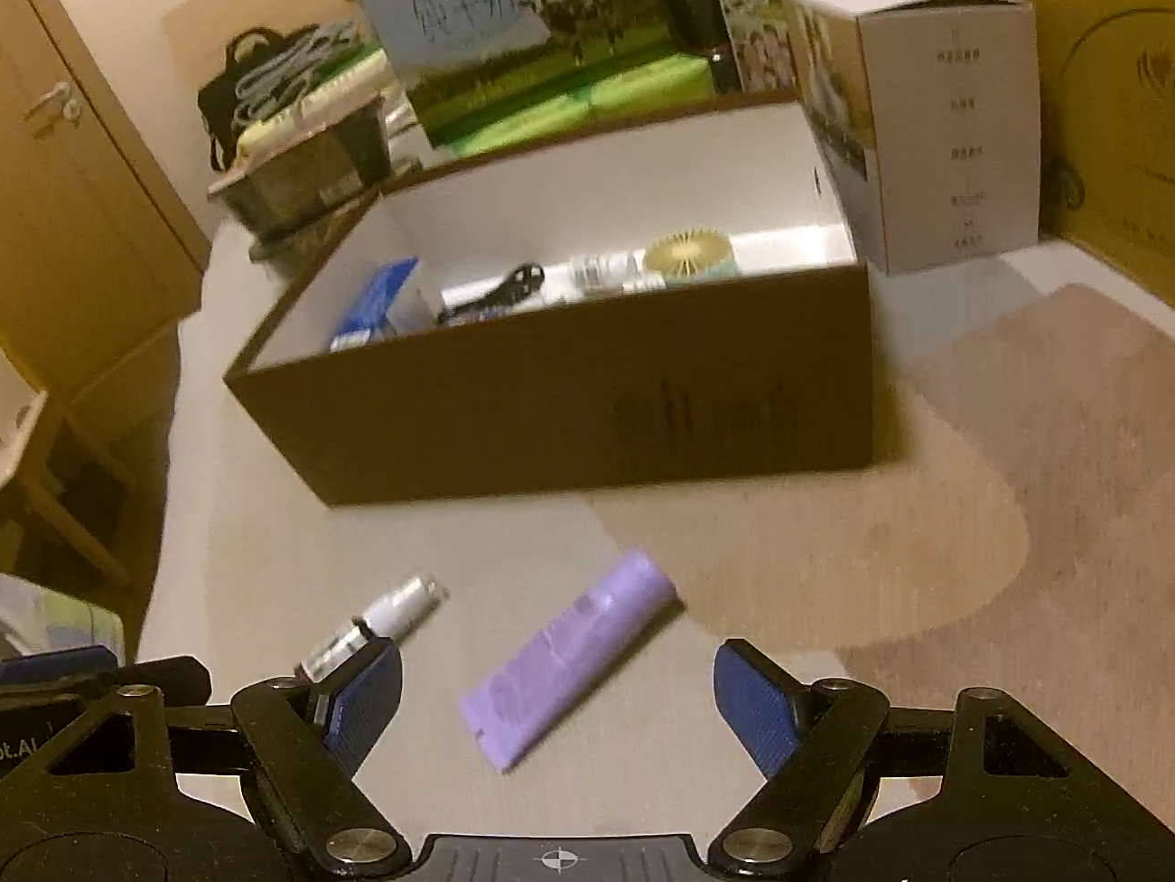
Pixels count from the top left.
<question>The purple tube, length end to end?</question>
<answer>approximately 11.1 centimeters</answer>
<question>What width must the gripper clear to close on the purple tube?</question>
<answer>approximately 3.2 centimeters</answer>
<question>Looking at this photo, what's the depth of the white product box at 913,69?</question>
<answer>approximately 29.5 centimeters</answer>
